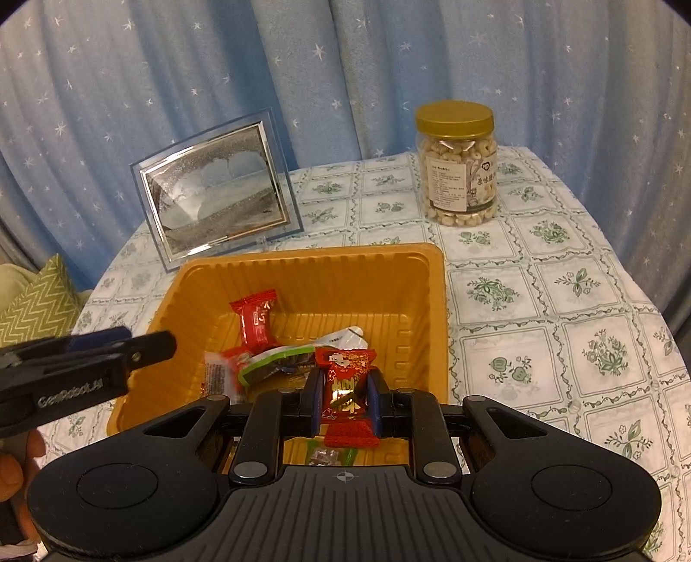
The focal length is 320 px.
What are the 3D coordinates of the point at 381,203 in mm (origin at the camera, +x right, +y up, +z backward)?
(52, 136, -444)

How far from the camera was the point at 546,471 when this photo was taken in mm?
49

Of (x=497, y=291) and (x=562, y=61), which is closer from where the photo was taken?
(x=497, y=291)

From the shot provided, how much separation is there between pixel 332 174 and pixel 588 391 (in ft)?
1.658

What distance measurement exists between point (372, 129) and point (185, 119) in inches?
15.58

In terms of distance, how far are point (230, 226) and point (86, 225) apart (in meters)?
0.803

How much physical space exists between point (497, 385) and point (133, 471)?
0.842 feet

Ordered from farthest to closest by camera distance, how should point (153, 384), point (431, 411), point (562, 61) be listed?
point (562, 61)
point (153, 384)
point (431, 411)

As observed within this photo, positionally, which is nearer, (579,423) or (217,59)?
(579,423)

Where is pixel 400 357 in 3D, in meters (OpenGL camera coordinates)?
(0.048, -0.051, -0.273)

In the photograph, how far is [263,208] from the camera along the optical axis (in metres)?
0.401

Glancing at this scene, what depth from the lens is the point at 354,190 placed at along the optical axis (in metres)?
0.487

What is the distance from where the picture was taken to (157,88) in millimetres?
474

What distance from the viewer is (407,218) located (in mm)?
408

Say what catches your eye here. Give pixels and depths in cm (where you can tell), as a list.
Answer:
- red candy [346, 390]
- tabletop [540, 298]: 28.0 cm

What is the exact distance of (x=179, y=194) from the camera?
0.382 metres

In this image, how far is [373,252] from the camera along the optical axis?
27.0 centimetres

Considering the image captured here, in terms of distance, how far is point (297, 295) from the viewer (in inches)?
12.38
